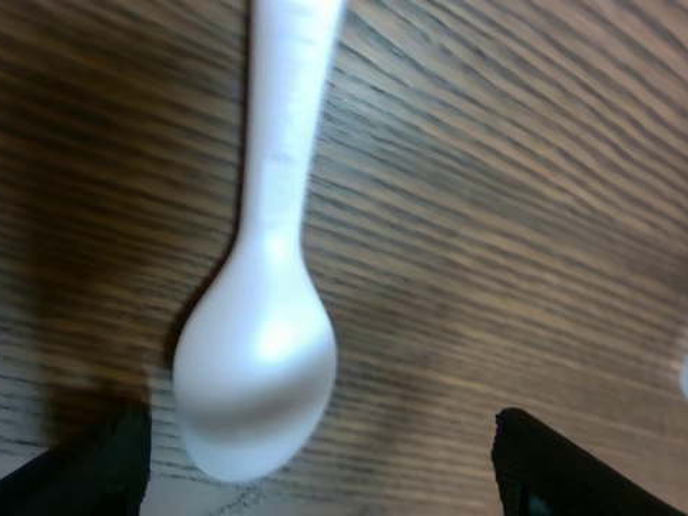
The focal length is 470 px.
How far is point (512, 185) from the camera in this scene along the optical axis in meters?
0.110

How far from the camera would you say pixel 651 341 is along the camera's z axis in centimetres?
13.8

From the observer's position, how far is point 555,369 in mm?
130

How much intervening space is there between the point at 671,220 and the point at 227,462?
0.429 feet

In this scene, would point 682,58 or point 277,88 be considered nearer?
point 277,88

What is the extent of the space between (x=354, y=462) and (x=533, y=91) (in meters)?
0.098

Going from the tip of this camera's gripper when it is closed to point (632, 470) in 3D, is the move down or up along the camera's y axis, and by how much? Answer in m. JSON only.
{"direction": "down", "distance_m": 0.034}

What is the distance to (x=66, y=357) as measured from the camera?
0.089m

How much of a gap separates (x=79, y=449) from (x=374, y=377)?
6.4cm

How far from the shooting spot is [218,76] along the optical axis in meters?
0.085

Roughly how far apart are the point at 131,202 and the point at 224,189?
0.017m

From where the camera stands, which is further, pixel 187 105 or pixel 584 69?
pixel 584 69

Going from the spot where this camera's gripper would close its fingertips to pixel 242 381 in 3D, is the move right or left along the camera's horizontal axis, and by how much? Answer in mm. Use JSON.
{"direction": "left", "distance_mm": 17}

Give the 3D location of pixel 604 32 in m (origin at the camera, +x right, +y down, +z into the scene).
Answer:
(0.059, -0.051, 0.108)

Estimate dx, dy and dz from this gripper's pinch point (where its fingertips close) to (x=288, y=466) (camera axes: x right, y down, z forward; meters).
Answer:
(-0.009, 0.016, 0.016)

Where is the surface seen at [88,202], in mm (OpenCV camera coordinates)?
(-47, -10, 84)

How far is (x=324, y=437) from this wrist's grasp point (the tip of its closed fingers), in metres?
0.020

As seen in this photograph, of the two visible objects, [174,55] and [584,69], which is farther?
[584,69]

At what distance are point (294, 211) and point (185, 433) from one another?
0.055m

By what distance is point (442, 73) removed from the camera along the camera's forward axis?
3.87 inches

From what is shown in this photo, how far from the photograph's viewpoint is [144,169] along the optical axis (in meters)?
0.085

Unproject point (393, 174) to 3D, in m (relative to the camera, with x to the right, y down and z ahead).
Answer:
(0.010, -0.018, 0.100)

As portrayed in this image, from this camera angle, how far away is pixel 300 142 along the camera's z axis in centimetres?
9.1

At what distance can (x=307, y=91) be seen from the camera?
88 millimetres

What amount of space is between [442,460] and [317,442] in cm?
3.7
